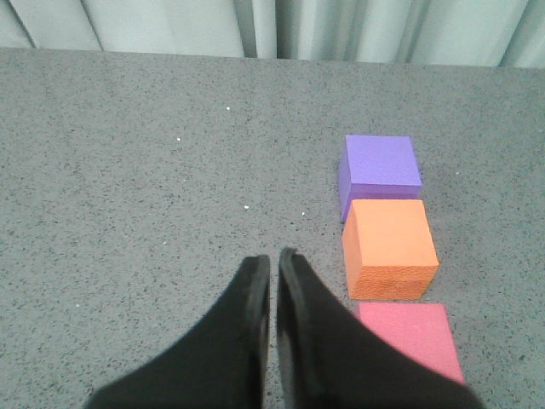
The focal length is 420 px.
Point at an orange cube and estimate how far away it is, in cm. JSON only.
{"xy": [390, 257], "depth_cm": 31.6}
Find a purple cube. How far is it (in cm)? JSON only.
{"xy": [379, 168], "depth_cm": 37.5}
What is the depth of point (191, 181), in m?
0.439
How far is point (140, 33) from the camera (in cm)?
57.0
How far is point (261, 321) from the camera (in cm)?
8.7
